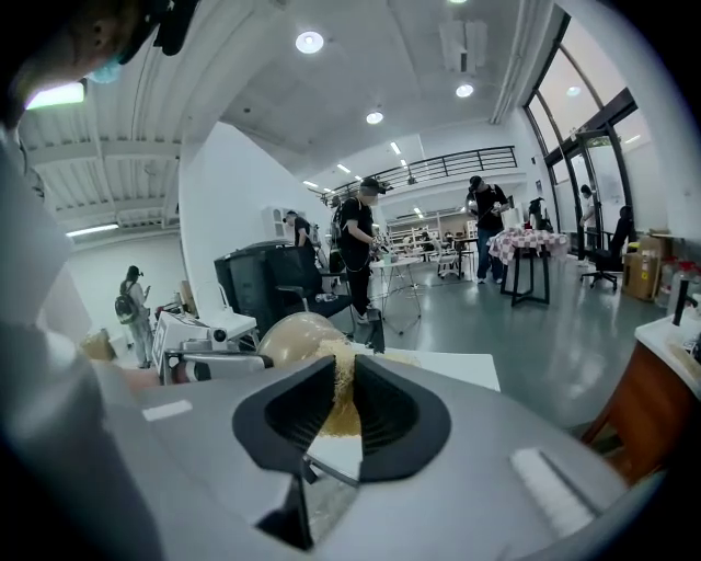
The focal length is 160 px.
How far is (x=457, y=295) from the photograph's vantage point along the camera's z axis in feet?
6.992

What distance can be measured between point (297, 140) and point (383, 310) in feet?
22.717

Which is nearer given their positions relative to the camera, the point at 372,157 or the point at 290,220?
the point at 290,220

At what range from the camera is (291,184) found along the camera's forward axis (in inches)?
137.74

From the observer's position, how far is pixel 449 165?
4.541m

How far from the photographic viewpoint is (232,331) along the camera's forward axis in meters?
0.933

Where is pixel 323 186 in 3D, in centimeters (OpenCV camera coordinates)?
(-121.9, -463.6, 824.3)

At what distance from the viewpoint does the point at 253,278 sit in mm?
1401

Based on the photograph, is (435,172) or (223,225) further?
(435,172)

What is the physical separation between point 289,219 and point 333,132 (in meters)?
4.630

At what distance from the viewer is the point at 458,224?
6.666 metres

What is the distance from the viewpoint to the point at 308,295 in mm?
1569

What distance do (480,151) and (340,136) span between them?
5.017m

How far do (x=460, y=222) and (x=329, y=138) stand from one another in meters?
6.717

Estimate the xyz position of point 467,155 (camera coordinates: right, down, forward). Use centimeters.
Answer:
(408.9, -402.7, 418.0)

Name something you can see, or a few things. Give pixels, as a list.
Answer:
- bowl [294, 336]

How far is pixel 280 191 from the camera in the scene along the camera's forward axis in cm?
322.1

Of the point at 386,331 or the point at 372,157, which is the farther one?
the point at 372,157
